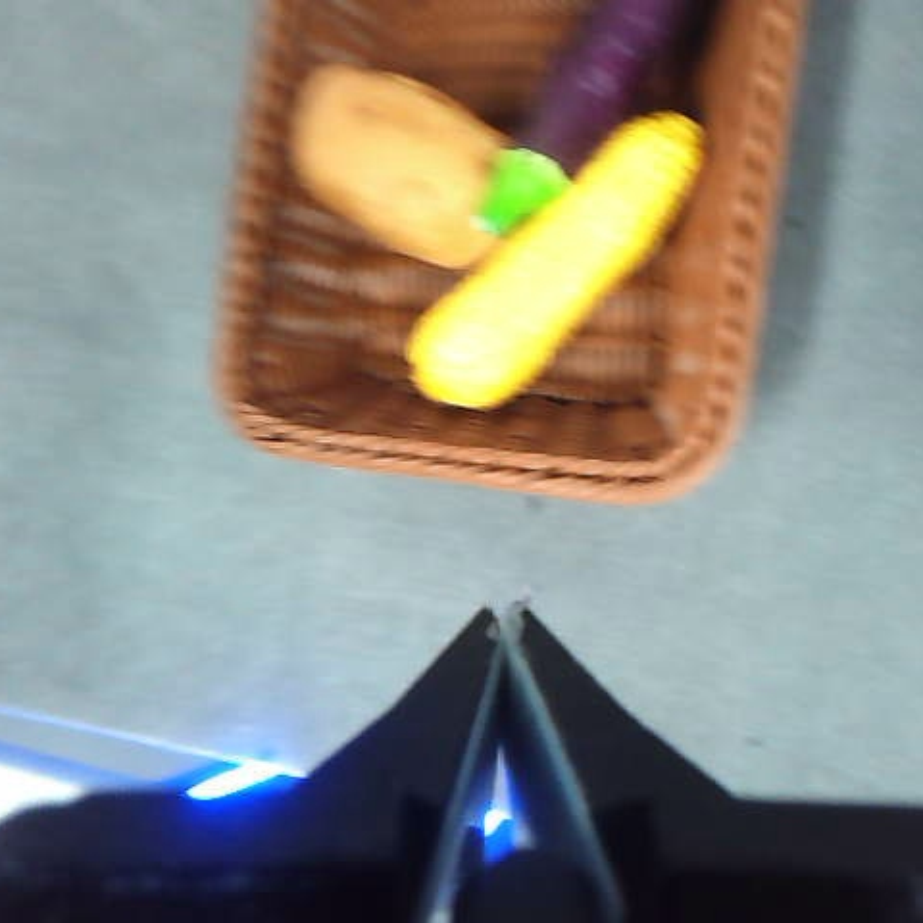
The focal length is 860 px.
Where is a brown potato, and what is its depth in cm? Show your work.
Pixel: (389, 162)
Opposite edges: (366, 229), (434, 91)
Size in the image = √((434 − 366)² + (229 − 91)²) = 154 px
Physical size ≈ 5.2 cm
Depth = focal length × physical size ÷ size in the image = 860 × 5.2 ÷ 154 = 29.0 cm
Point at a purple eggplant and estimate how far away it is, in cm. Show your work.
Pixel: (606, 66)
Opposite edges: (543, 85), (611, 127)
Size in the image = √((611 − 543)² + (127 − 85)²) = 80 px
Physical size ≈ 2.7 cm
Depth = focal length × physical size ÷ size in the image = 860 × 2.7 ÷ 80 = 29.0 cm
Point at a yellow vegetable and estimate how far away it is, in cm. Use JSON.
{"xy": [558, 260], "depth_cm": 30.1}
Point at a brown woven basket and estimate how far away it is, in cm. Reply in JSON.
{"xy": [731, 270], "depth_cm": 27.3}
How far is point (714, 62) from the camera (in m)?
0.32
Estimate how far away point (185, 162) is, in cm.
39.5
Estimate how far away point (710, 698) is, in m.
0.34
